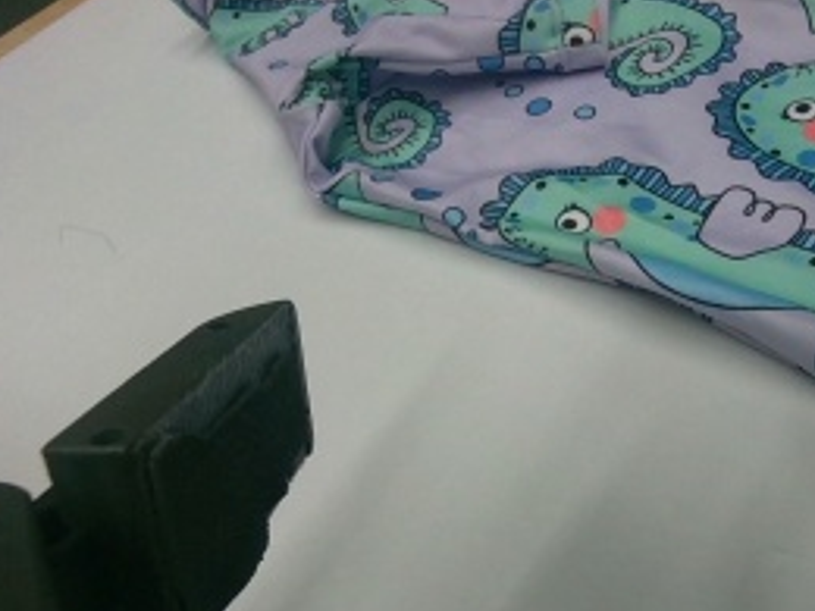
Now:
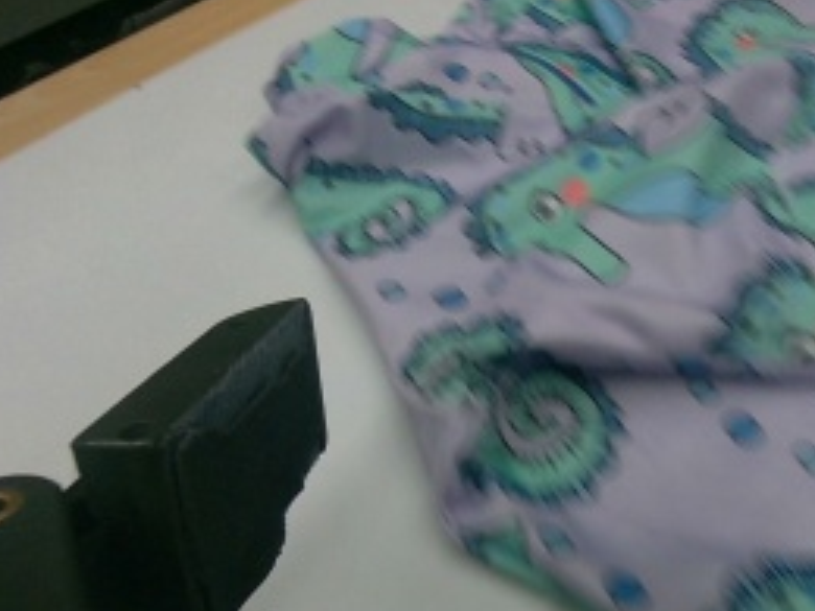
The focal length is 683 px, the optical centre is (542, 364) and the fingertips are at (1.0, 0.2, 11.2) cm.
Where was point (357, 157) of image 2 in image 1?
out of view
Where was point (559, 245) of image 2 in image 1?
[402, 10]
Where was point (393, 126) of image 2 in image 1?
out of view
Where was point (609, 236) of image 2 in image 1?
out of view
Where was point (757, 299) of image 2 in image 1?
[538, 4]
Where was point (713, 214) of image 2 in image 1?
out of view
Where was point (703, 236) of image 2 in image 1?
out of view
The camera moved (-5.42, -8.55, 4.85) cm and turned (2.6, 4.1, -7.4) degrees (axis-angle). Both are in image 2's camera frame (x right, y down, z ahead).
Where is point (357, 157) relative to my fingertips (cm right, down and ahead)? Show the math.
In image 1: out of view, so can't triangulate
Estimated depth ~ 21.6 cm
Right of the camera = (x - centre x) * depth / focal length = (357 - 542) * 21.6 / 683 = -5.9 cm
Down from the camera = (y - centre y) * depth / focal length = (157 - 364) * 21.6 / 683 = -6.5 cm
From the fingertips = (right, down, depth) - fingertips = (-5.9, -6.5, 21.6) - (1.0, 0.2, 11.2) = (-6.9, -6.7, 10.4) cm
Between the fingers? no
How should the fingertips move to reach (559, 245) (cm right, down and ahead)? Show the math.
In image 1: (402, 10)
Lens distortion: small
With the camera's turn undone = (402, 10) rotated by (-2.6, -4.1, 7.4) degrees = (399, 26)
Disparity in y = 26 - 245 = -219 px
Pixels from centre = 26 - 364 = -338 px
Depth = (focal length * move down - pixels from centre * move ahead) / disparity = (683 * (-8.55) - (-338) * 4.85) / (-219) = (-5839.65 - (-1639.3)) / (-219) = -4200.35 / (-219) = 19.2 cm
Right of the camera = (x - centre x) * depth / focal length = (559 - 542) * 19.2 / 683 = 0.5 cm
Down from the camera = (y - centre y) * depth / focal length = (245 - 364) * 19.2 / 683 = -3.3 cm
From the fingertips = (right, down, depth) - fingertips = (0.5, -3.3, 19.2) - (1.0, 0.2, 11.2) = (-0.5, -3.5, 8.0) cm
Between the fingers? no
